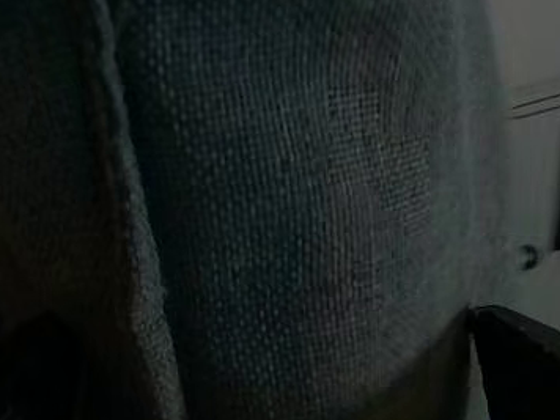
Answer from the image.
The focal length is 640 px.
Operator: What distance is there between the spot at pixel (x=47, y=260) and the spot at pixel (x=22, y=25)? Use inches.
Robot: Around 1.1 inches
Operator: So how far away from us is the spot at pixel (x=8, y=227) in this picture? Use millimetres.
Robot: Around 78 millimetres
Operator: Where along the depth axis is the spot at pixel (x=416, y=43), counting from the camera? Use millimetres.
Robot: Around 80 millimetres
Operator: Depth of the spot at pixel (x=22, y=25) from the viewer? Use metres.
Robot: Around 0.066 metres
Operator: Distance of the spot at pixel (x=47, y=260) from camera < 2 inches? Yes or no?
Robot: No
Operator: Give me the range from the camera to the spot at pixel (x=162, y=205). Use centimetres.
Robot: Around 7.2 centimetres
